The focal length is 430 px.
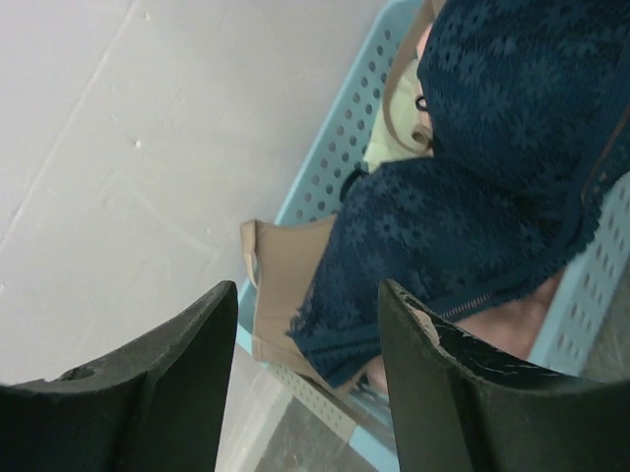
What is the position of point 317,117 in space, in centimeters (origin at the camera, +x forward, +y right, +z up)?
(34.3, 0.2, 9.5)

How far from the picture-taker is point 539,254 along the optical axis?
18.5cm

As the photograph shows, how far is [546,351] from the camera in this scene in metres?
0.17

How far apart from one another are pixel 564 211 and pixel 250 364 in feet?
0.91

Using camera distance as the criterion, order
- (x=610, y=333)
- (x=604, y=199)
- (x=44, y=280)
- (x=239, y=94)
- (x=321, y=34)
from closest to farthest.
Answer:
1. (x=604, y=199)
2. (x=610, y=333)
3. (x=44, y=280)
4. (x=239, y=94)
5. (x=321, y=34)

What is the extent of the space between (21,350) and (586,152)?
32.7cm

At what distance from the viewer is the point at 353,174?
0.35 meters

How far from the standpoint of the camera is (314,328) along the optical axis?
225 millimetres

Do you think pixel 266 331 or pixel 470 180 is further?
pixel 266 331

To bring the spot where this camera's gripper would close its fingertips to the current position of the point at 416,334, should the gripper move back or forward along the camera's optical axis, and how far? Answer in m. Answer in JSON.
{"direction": "back", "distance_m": 0.054}

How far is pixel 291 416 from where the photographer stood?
35.3 cm

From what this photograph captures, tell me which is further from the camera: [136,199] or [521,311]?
[136,199]

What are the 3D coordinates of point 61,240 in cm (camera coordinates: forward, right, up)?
(26.4, -15.9, -0.3)

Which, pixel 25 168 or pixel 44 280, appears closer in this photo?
pixel 25 168

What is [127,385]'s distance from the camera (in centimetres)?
6.3

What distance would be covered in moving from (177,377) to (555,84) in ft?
0.54

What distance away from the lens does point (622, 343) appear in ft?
0.71

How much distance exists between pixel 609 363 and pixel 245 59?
11.31 inches

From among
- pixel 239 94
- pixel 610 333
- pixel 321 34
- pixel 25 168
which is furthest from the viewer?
pixel 321 34

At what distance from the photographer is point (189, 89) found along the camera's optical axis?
11.15 inches

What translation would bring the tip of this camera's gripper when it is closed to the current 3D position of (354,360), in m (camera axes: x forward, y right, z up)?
(0.070, 0.024, -0.045)

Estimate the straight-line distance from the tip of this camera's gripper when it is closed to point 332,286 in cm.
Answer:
7.4

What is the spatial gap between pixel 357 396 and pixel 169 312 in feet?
0.51

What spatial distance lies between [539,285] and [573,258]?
0.02 meters

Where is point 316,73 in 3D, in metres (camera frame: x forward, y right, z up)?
(0.332, 0.001, 0.127)

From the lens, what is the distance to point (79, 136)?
255 mm

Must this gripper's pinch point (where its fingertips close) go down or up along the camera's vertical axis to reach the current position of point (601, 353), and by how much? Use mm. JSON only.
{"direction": "down", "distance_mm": 43}
